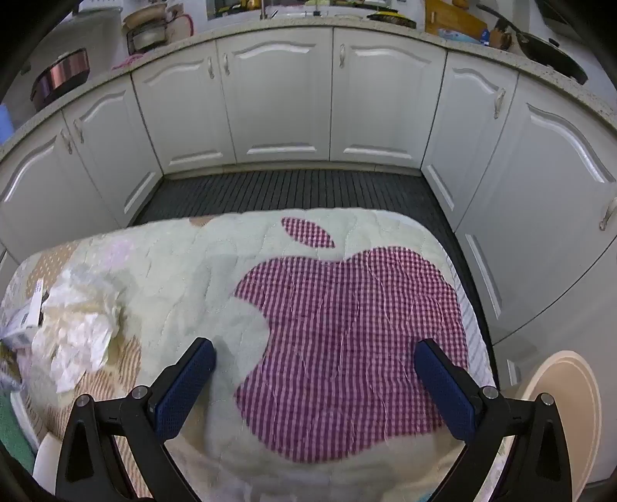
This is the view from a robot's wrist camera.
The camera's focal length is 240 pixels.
Which is further off, point [334, 435] or point [246, 221]?
point [246, 221]

I'm trying to tell which is farther from the camera, point [386, 248] or point [473, 276].
point [473, 276]

So how far is point [234, 310] from point [473, 276]?
about 30.4 inches

What's the distance from my viewpoint to point [499, 304]?
about 19.9 inches

Compute the depth of point [234, 310] in camera coordinates.
about 4.8 inches

What is the true 3D distance from point [386, 248] to point [334, 435]?
about 4.4 inches

